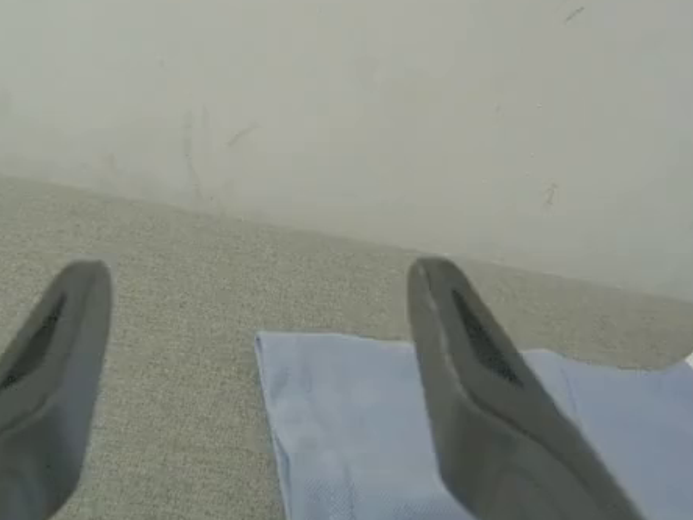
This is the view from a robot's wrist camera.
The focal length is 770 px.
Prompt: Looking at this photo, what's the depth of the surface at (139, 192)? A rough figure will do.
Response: about 58 cm

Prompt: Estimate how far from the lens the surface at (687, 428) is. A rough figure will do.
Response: about 33 cm

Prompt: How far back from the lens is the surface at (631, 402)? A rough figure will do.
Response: about 34 cm

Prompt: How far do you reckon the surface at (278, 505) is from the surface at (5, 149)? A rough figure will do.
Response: about 42 cm

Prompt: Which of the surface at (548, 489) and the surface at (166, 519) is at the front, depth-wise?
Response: the surface at (548, 489)

